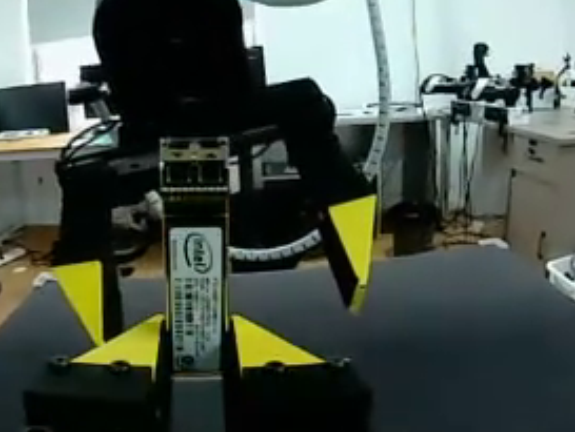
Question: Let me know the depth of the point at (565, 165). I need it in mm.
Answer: approx. 1591 millimeters

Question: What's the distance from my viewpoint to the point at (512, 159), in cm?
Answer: approx. 192.0 centimeters

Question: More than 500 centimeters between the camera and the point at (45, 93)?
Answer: no

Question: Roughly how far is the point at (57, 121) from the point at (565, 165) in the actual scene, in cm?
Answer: approx. 299.3 centimeters

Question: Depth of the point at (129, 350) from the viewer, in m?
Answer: approx. 0.108 meters

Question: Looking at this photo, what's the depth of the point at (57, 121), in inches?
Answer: approx. 105.9 inches

